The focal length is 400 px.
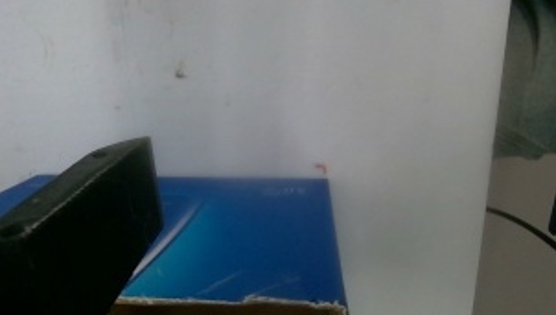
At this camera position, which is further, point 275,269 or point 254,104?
point 254,104

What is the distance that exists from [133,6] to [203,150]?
121 mm

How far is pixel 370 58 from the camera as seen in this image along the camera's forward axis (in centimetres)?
30.4

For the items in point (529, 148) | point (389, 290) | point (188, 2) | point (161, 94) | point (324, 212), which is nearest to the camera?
point (324, 212)

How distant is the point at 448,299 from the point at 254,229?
0.22 m

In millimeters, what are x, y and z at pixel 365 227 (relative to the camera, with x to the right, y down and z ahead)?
(77, 61, 349)

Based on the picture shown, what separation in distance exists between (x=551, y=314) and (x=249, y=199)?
3.965 ft

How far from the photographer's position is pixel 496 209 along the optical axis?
99.6 cm

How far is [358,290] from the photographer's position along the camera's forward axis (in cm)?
36.8

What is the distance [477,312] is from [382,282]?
3.068ft

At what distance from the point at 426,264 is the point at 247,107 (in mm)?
212

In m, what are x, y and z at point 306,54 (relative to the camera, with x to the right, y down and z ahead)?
(0.022, -0.080, 0.307)

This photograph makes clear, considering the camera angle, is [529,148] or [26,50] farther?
[529,148]

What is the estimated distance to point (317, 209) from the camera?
0.918ft

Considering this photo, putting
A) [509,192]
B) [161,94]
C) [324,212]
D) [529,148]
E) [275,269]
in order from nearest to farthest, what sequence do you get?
1. [275,269]
2. [324,212]
3. [161,94]
4. [529,148]
5. [509,192]

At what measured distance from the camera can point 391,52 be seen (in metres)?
0.30

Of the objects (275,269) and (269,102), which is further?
(269,102)

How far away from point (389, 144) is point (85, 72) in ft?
0.81

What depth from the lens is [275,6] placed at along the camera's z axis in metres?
0.30

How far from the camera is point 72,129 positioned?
1.110ft

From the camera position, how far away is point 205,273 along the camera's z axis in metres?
0.21

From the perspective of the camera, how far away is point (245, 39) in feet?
1.01

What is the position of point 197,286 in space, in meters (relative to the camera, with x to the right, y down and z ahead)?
(-0.038, 0.062, 0.201)
